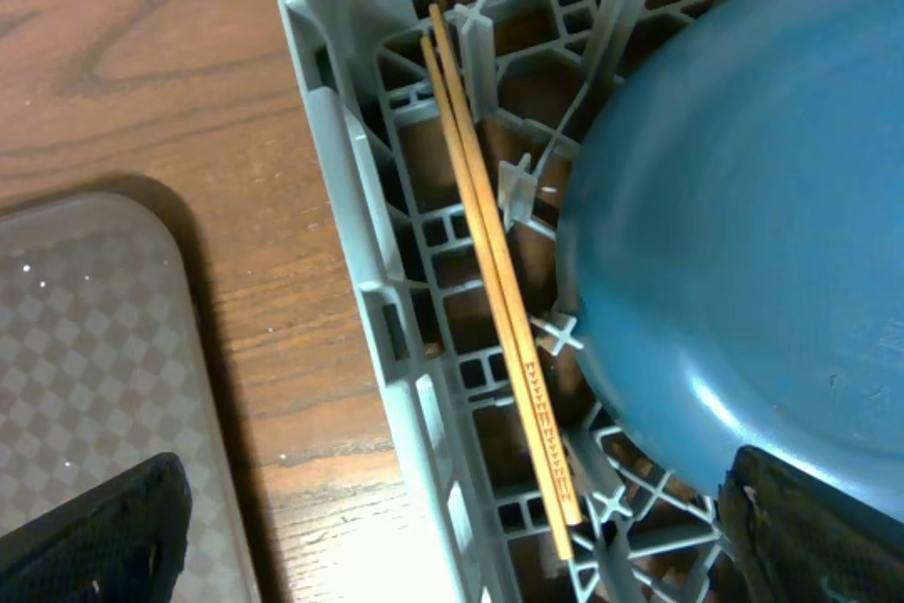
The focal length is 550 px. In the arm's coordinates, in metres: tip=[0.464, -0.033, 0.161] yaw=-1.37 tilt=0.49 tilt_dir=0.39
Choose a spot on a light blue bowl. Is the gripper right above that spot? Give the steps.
Light blue bowl: pixel (774, 240)
Spot straight below the gripper: (481, 394)
Gap right in the image ≈ 0.088 m
Gap up in the image ≈ 0.056 m
Image right, in the arm's axes = (cos(yaw), sin(yaw)) = (cos(-1.37), sin(-1.37)) = (0.199, -0.980)
Image up, in the arm's axes = (-sin(yaw), cos(yaw)) = (0.980, 0.199)
Move = gap right * image right + gap up * image up = 0.088 * (0.199, -0.980) + 0.056 * (0.980, 0.199) = (0.072, -0.075) m
Goal = tip + move = (0.464, -0.033) + (0.072, -0.075) = (0.536, -0.108) m
Length of the move = sqrt(0.072^2 + (-0.075)^2) = 0.104 m
Lined up (within 0.02 m)? 0.104 >= 0.02, so no
